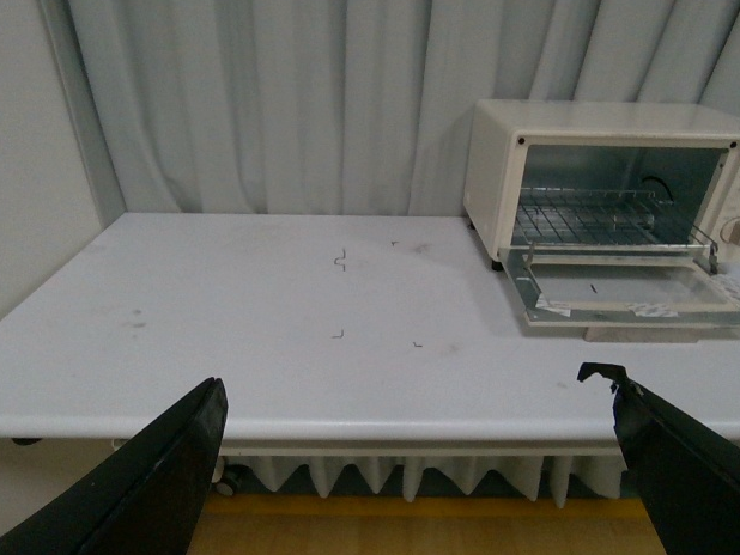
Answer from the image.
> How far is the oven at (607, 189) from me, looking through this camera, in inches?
About 29.4 inches
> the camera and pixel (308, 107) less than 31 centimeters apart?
Nope
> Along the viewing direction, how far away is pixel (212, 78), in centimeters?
About 70.5 centimeters
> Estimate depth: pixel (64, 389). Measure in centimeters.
About 45.7 centimeters
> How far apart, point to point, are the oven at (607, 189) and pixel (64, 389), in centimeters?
About 77.0 centimeters
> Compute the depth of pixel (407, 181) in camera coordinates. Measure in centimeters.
About 78.0 centimeters
